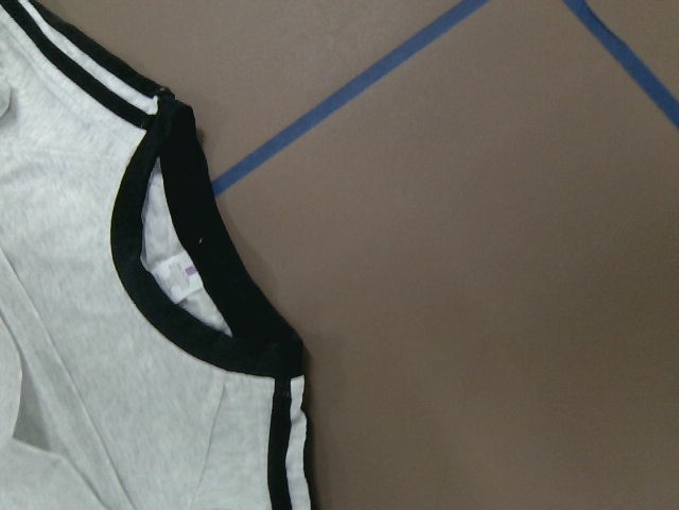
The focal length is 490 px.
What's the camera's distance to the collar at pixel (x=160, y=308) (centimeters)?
approx. 29.3 centimeters
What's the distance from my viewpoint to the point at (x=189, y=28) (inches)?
approx. 12.2 inches
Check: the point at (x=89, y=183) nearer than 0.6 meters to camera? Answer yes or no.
yes
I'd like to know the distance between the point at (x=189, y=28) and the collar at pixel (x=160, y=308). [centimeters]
approx. 17.7 centimeters
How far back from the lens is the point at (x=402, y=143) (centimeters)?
approx. 28.2 centimeters
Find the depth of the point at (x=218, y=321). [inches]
approx. 11.2 inches
